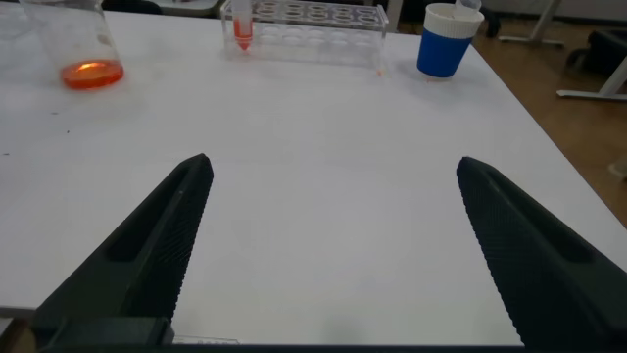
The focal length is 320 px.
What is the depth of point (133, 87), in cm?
42.0
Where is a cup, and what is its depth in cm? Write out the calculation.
Location: (449, 30)
Edges: (422, 36), (468, 44)
Size in pixels = √((468 − 422)² + (44 − 36)²) = 47 px
Real size ≈ 6.4 cm
Distance from the camera = focal length × real size / size in pixels = 320 × 6.4 / 47 = 43.6 cm
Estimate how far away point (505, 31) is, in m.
2.877
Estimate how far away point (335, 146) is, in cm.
35.7
